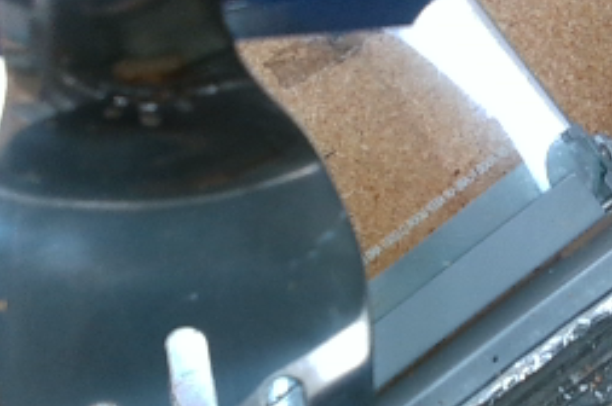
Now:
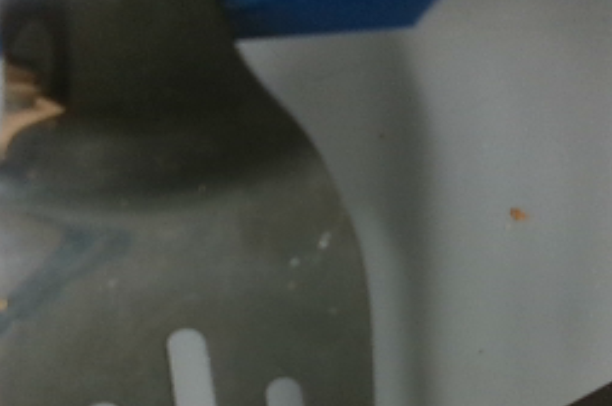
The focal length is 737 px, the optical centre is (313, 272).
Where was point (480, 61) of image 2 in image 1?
out of view
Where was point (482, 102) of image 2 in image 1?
out of view
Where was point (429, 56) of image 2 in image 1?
out of view
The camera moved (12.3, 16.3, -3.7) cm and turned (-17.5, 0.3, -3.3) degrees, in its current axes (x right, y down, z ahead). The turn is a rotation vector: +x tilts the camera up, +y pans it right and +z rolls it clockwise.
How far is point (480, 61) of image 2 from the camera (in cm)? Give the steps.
Match in image 1: out of view, so can't triangulate
Depth ≈ 11.9 cm
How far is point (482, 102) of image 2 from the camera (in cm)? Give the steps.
Match in image 1: out of view, so can't triangulate
Depth ≈ 12.2 cm
